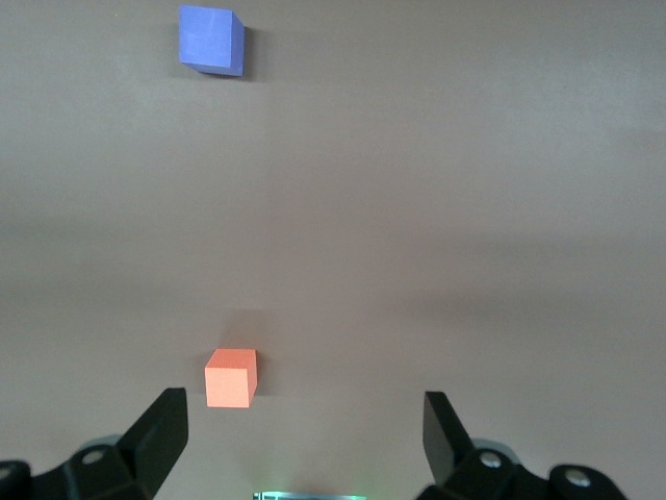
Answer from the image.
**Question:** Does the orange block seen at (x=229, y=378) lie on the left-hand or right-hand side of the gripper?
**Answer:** I'm going with left.

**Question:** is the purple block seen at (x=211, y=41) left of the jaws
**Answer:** Yes

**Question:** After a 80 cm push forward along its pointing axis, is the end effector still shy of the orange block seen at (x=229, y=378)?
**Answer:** No

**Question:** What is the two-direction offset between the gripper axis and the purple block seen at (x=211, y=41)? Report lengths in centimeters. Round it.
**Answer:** Go 13 cm left and 26 cm up.

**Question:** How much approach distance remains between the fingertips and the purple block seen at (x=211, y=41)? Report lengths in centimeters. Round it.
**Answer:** Around 33 cm forward.

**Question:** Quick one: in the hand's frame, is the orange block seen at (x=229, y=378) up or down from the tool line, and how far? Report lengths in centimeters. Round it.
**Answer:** Move the gripper 16 cm down.

